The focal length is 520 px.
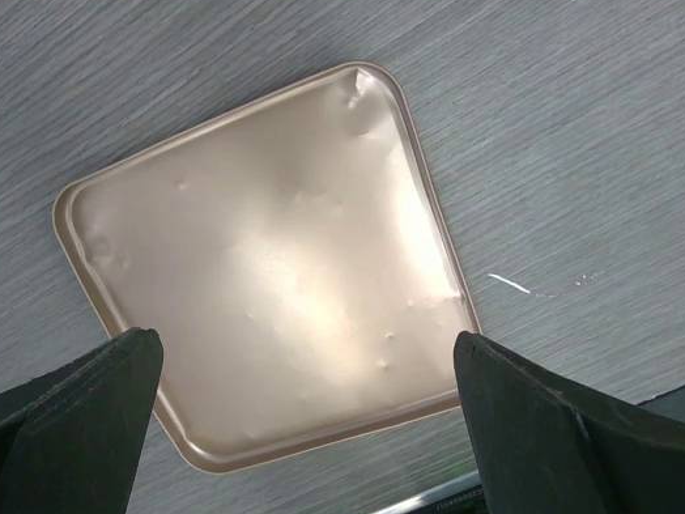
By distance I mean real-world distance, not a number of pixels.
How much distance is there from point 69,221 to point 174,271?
0.197 ft

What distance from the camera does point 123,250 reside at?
26.7 centimetres

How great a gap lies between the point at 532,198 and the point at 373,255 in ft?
0.269

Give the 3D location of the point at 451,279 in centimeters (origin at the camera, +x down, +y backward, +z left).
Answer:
(1.2, -26.8, -5.6)

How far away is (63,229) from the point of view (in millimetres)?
261

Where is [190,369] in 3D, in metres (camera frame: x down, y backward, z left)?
(0.064, -0.288, 0.087)

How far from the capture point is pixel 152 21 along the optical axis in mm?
234

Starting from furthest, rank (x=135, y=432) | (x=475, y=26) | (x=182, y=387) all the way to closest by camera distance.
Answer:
(x=182, y=387) → (x=475, y=26) → (x=135, y=432)

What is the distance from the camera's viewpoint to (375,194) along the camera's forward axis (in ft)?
0.837

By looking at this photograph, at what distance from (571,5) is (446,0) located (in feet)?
0.176

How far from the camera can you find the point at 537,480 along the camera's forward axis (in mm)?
96

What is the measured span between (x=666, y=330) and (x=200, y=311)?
247 mm

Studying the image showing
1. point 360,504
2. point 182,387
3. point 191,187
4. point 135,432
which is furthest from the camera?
point 360,504

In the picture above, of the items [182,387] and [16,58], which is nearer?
[16,58]

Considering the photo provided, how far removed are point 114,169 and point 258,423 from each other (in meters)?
0.162

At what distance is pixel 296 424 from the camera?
297mm

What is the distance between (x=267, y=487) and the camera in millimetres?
313

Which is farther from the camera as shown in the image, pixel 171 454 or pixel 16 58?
pixel 171 454

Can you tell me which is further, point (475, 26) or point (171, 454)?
point (171, 454)

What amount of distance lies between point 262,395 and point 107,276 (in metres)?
0.108

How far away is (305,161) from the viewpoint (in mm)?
251

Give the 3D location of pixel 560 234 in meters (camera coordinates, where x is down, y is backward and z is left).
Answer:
(-0.011, -0.259, -0.107)

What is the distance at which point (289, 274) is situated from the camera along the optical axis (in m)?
0.269
